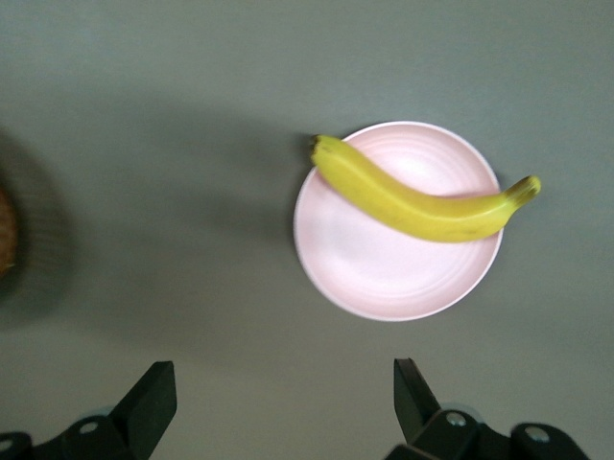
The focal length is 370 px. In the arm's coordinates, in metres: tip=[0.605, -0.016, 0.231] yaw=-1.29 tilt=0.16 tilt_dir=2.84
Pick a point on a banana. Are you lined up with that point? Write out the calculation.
Banana: at (425, 216)
Going straight down, the gripper lands at: (314, 238)
Gap right in the picture ≈ 0.100 m
Gap up in the picture ≈ 0.030 m
Picture right, in the arm's axes = (cos(yaw), sin(yaw)) = (cos(-1.29), sin(-1.29)) = (0.277, -0.961)
Picture up, in the arm's axes = (-sin(yaw), cos(yaw)) = (0.961, 0.277)
Move = gap right × picture right + gap up × picture up = 0.100 × (0.277, -0.961) + 0.030 × (0.961, 0.277) = (0.057, -0.088) m
Goal = tip + move = (0.605, -0.016) + (0.057, -0.088) = (0.662, -0.104) m
Length of the move = √(0.057² + (-0.088)²) = 0.105 m
Lined up (within 0.02 m)? 0.105 ≥ 0.02, so no
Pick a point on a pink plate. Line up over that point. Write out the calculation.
Pink plate: at (382, 273)
Going straight down, the gripper lands at: (314, 238)
Gap right in the picture ≈ 0.069 m
Gap up in the picture ≈ -0.038 m
Picture right, in the arm's axes = (cos(yaw), sin(yaw)) = (cos(-1.29), sin(-1.29)) = (0.277, -0.961)
Picture up, in the arm's axes = (-sin(yaw), cos(yaw)) = (0.961, 0.277)
Move = gap right × picture right + gap up × picture up = 0.069 × (0.277, -0.961) + (-0.038) × (0.961, 0.277) = (-0.017, -0.077) m
Goal = tip + move = (0.605, -0.016) + (-0.017, -0.077) = (0.588, -0.093) m
Length of the move = √((-0.017)² + (-0.077)²) = 0.079 m
Lined up already (within 0.02 m)? 0.079 ≥ 0.02, so no
